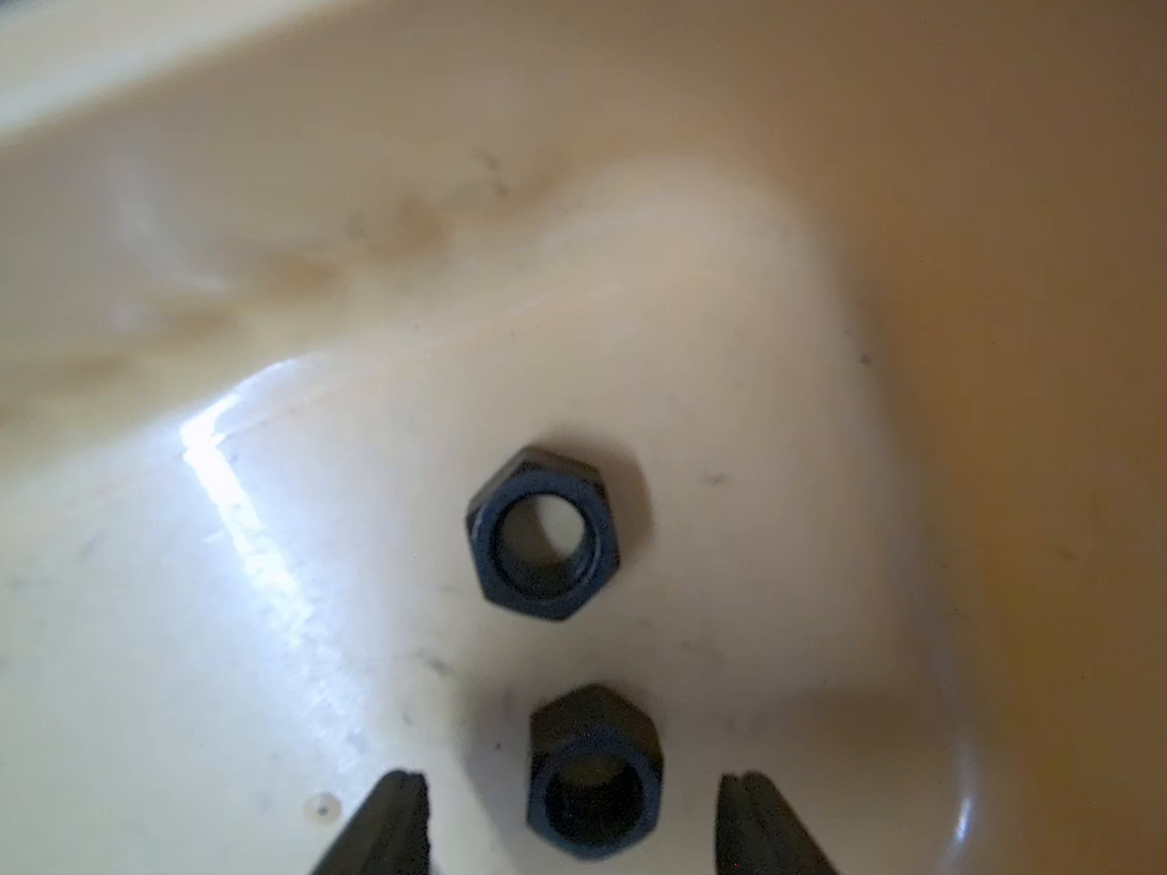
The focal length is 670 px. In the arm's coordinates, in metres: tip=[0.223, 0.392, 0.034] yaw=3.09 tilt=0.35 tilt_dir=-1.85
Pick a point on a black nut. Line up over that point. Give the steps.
Black nut: pixel (591, 778)
Going straight down, the gripper lands at: (547, 786)
Error right in the picture ~ 0.008 m
Error up in the picture ~ -0.003 m
Picture right, in the arm's axes = (cos(yaw), sin(yaw)) = (cos(3.09), sin(3.09)) = (-0.999, 0.052)
Picture up, in the arm's axes = (-sin(yaw), cos(yaw)) = (-0.052, -0.999)
Move = error right * picture right + error up * picture up = 0.008 * (-0.999, 0.052) + (-0.003) * (-0.052, -0.999) = (-0.008, 0.003) m
Goal = tip + move = (0.223, 0.392) + (-0.008, 0.003) = (0.215, 0.395) m
Length of the move = sqrt((-0.008)**2 + 0.003**2) = 0.009 m
Lined up to begin with (within 0.02 m)? 0.009 < 0.02, so yes
